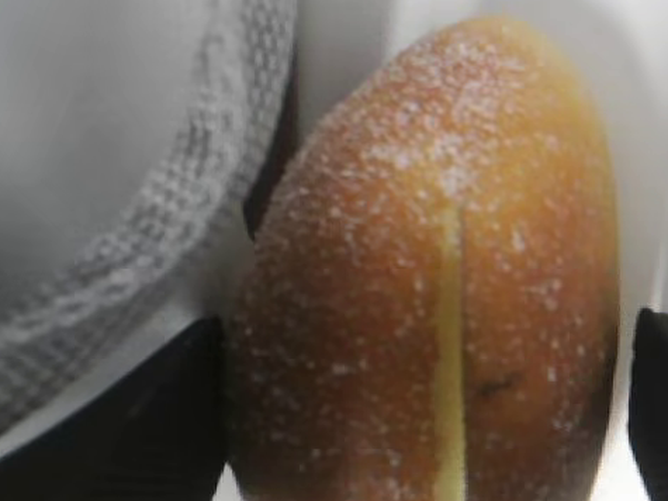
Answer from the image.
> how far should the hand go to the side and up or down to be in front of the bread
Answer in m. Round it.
About 0.00 meters left and 0.02 meters up.
